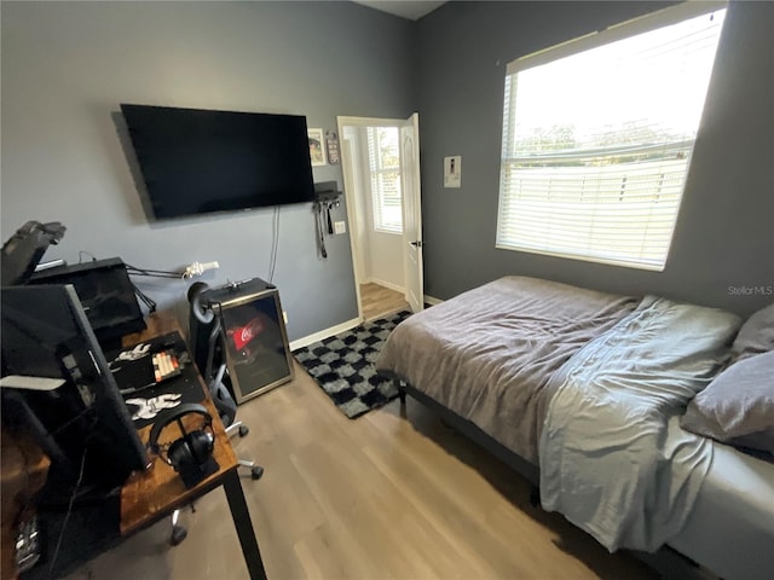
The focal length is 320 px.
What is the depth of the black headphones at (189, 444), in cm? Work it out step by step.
Edges: (187, 403), (187, 488)
Actual size ≈ 23.6 cm
Size in the image = 488 - 403 = 85 px
Distance from the camera = focal length × actual size / size in the image = 320 × 23.6 / 85 = 88.8 cm
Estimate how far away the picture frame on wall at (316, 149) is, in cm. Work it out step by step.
Edges: (315, 128), (319, 166)
Actual size ≈ 33.8 cm
Size in the image = √((319 - 315)² + (166 - 128)²) = 38 px
Distance from the camera = focal length × actual size / size in the image = 320 × 33.8 / 38 = 284.6 cm
